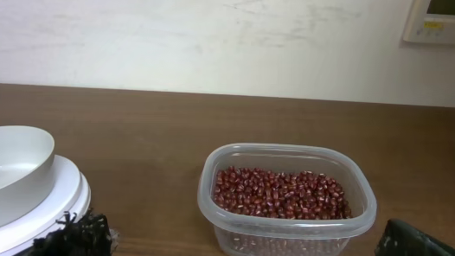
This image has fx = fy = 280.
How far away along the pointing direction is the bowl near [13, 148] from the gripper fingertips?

19.1 cm

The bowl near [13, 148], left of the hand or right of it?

left

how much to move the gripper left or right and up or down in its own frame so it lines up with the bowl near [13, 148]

left by 25.6 cm, down by 7.4 cm

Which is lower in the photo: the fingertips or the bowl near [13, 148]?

the fingertips

